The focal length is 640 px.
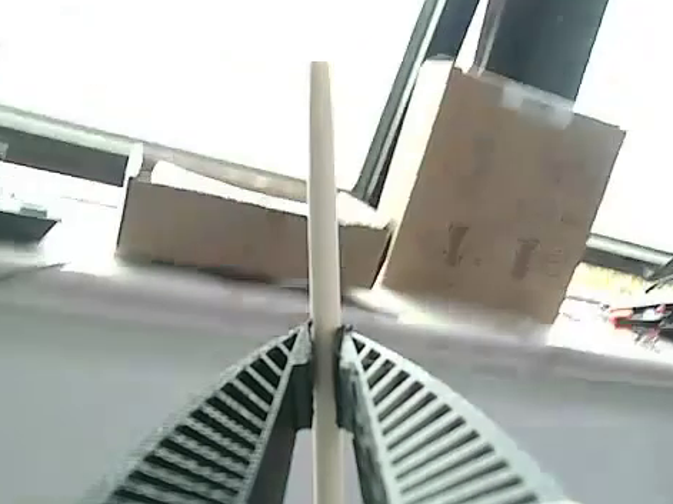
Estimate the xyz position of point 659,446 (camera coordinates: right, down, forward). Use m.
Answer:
(0.326, 0.196, 0.648)

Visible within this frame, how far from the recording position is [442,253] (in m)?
0.540

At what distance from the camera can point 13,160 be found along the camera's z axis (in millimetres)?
598

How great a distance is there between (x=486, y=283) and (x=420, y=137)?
141 millimetres

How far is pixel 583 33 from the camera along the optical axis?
2.088ft

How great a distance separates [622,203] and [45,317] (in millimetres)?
755

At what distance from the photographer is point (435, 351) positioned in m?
0.493

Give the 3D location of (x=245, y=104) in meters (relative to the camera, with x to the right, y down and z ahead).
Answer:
(-0.094, -0.152, 0.668)

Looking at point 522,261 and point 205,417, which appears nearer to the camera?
point 205,417

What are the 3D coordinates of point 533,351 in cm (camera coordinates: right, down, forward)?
(16.0, 8.1, 52.1)

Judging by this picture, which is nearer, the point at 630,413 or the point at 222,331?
the point at 222,331

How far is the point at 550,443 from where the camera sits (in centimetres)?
59.3

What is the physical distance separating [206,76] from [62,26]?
0.441ft

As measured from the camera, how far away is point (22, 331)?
40.1 cm

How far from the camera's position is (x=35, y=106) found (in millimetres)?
607

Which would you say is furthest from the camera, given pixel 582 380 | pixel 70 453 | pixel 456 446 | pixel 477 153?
pixel 582 380

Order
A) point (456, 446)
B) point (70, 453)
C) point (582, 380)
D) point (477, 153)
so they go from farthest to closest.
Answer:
point (582, 380) → point (477, 153) → point (70, 453) → point (456, 446)

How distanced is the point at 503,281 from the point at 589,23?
11.17 inches

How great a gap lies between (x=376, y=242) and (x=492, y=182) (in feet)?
0.451

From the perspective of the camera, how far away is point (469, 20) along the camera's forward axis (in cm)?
65.5

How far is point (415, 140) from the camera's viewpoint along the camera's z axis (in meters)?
0.531

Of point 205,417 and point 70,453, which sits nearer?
point 205,417

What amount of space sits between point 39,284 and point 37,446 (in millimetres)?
117
